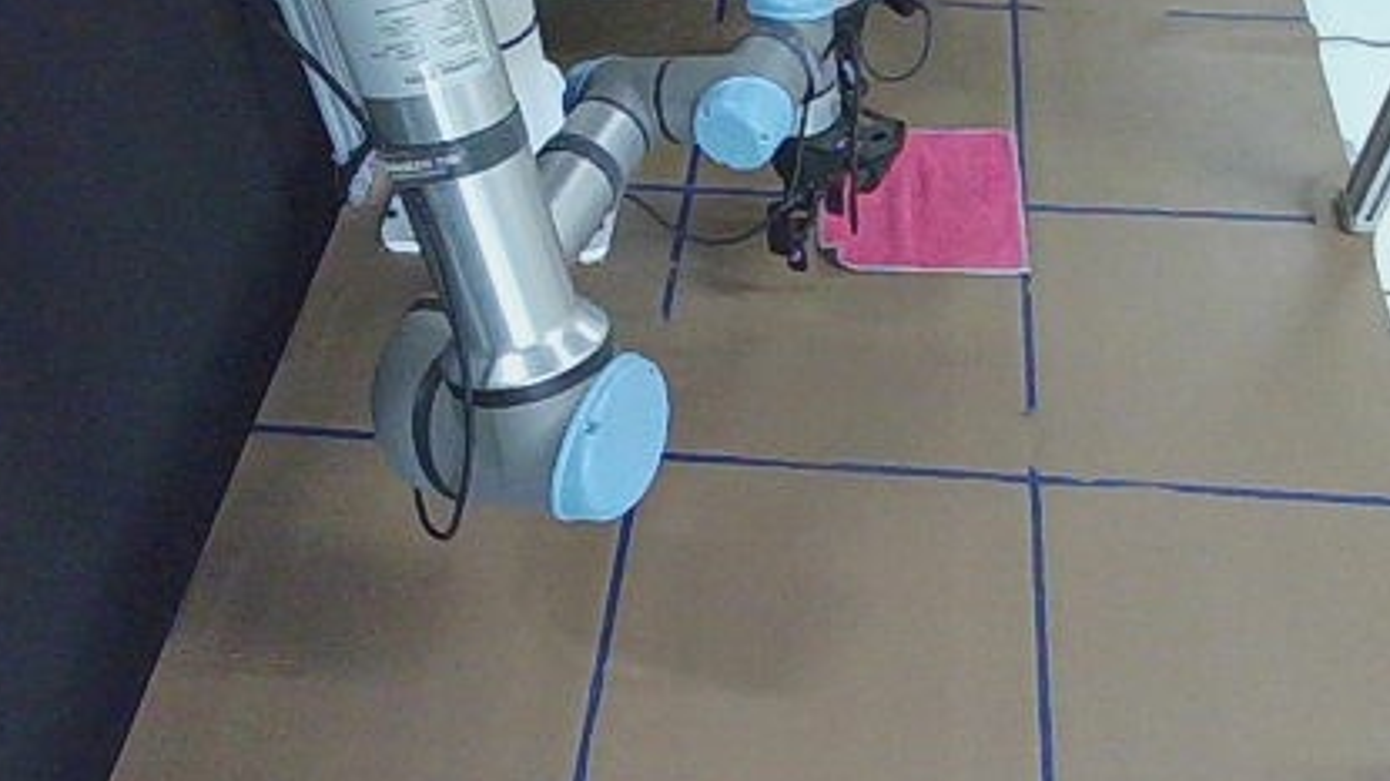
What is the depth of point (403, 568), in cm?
117.4
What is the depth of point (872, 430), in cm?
126.6
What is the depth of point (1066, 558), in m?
1.181
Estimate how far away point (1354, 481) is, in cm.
123.1
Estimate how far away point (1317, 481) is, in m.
1.231
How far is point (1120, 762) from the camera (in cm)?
106.0
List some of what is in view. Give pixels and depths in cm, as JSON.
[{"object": "pink towel with white trim", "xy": [952, 199], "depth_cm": 146.4}]
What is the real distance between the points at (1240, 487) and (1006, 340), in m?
0.291
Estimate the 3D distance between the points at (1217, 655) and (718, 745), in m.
0.457
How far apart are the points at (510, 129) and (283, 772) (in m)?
0.622
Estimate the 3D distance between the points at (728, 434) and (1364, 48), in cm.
119.9
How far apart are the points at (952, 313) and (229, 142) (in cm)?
81.3
